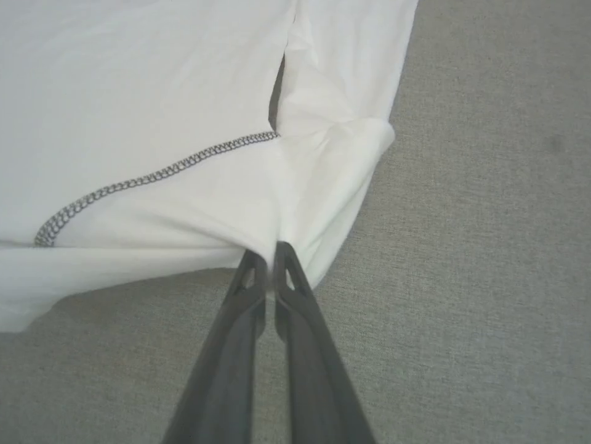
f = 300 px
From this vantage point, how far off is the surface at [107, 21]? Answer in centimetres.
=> 24.2
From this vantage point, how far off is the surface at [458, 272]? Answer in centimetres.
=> 18.1
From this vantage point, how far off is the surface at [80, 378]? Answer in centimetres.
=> 15.8
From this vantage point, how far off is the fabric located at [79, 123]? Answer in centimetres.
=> 20.3
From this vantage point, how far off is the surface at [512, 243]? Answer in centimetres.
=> 18.8
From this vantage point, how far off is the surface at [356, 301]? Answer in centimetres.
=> 17.4
